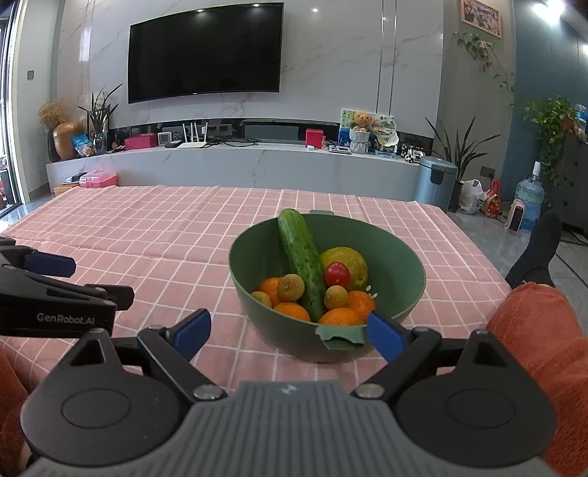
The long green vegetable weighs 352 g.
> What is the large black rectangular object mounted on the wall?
It is a flat-screen television.
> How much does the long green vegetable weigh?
It weighs 352 g.
> Length of the straight line joining the TV console near <239, 161> and the green bowl near <404, 279> in metres? Return JSON.
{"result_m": 1.61}
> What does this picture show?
A green bowl of fruit and a long green vegetable sits on a pink checked tablecloth in a living space, with black robot gripper parts in the foreground and a television on the wall behind.
